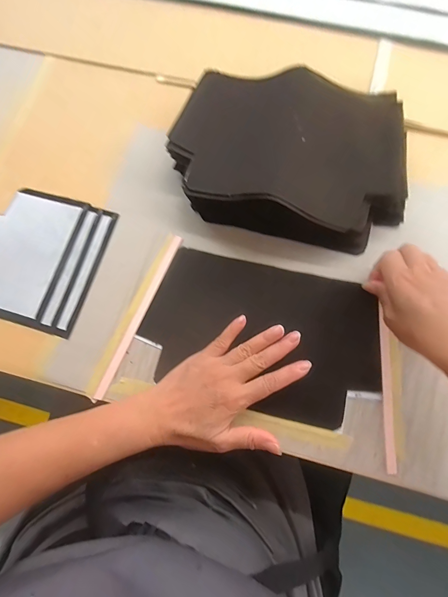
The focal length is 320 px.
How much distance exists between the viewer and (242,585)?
0.825ft

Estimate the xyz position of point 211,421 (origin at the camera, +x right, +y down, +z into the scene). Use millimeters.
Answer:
(-13, 122, 313)

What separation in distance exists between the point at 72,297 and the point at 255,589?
344 mm

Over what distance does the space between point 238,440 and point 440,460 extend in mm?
217

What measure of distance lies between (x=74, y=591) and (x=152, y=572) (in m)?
0.053

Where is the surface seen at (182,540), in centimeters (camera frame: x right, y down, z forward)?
(-4.0, 23.2, 30.3)

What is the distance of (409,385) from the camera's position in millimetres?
357

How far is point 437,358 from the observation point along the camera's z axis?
284 millimetres

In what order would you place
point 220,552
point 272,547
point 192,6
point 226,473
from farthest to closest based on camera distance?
point 192,6 > point 226,473 > point 272,547 > point 220,552

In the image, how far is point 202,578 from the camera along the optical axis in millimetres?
243

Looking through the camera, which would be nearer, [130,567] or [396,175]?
[130,567]

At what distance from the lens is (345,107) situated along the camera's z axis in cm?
38.2

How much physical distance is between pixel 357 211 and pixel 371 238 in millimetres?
56

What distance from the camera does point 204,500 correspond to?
1.190 feet

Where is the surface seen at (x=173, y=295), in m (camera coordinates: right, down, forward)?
(-0.075, -0.004, 0.466)

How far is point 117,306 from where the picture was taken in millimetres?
387

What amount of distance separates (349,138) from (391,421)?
329 millimetres

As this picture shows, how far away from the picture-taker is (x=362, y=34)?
0.472 meters

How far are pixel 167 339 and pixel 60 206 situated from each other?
0.231 metres

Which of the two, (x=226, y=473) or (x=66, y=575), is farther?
(x=226, y=473)

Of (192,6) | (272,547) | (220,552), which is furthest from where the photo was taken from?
(192,6)

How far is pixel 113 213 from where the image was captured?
0.419 metres

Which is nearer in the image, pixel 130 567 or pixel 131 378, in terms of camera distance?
pixel 130 567
